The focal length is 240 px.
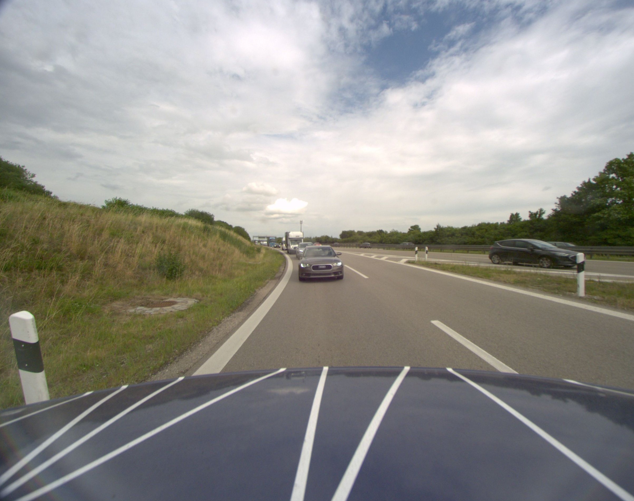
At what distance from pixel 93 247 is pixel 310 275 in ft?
25.7

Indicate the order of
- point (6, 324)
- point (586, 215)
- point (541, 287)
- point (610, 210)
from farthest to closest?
point (586, 215)
point (610, 210)
point (541, 287)
point (6, 324)

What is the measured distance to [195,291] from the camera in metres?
8.72

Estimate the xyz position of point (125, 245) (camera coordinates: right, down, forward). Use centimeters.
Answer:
(-841, -25, 1092)

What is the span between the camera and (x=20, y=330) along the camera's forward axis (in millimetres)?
4651

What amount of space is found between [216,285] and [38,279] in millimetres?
5683

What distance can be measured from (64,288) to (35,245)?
197 cm

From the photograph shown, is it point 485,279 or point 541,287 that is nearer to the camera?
point 541,287

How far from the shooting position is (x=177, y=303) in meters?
7.58

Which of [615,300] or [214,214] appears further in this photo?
[214,214]

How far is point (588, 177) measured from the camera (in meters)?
31.4

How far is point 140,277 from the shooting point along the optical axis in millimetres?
9224

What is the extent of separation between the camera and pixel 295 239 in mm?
33797

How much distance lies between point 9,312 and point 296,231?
2968 cm

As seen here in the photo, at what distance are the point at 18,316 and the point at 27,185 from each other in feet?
164

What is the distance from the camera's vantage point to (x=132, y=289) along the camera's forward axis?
8.07 metres

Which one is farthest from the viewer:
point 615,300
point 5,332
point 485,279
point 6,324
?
point 485,279

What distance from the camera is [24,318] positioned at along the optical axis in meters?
5.01

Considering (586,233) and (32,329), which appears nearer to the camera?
(32,329)

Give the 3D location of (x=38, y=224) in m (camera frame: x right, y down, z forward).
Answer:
(-9.22, -0.87, 8.35)

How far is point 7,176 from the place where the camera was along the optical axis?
111 feet

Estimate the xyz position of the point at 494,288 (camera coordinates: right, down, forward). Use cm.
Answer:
(579, 124, 762)

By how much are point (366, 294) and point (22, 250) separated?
377 inches
